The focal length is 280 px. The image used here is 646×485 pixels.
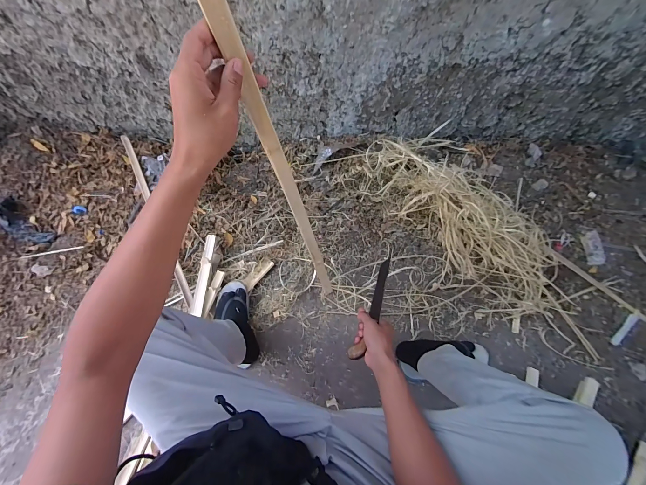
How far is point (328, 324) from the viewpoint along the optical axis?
2.917 ft

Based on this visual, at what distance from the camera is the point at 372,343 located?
1.820 feet

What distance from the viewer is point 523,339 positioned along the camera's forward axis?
863 millimetres

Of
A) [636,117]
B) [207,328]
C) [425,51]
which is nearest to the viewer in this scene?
[207,328]

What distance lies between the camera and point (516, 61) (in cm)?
76.7

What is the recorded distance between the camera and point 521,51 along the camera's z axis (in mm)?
743

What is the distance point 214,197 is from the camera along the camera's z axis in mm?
968

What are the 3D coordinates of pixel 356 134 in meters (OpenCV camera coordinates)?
(0.119, -0.387, 1.009)

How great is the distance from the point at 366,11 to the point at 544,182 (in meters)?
0.808

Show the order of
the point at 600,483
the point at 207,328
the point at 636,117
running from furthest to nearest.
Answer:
the point at 636,117
the point at 207,328
the point at 600,483

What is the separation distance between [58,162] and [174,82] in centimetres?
107.3

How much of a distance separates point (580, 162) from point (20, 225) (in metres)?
1.919

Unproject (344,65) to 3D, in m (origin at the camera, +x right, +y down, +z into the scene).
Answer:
(0.061, -0.493, 0.783)

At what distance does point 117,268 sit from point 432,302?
0.842 meters

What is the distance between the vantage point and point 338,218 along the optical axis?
3.146 ft

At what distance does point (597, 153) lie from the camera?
0.993 meters

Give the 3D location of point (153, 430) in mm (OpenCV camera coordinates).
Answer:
(-254, 283, 421)

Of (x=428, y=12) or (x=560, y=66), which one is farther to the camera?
(x=560, y=66)

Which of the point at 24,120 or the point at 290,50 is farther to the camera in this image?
the point at 24,120

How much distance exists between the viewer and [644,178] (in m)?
0.966

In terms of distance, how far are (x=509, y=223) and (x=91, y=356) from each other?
3.198ft

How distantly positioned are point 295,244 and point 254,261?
0.480 ft

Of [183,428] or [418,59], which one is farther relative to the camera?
[418,59]
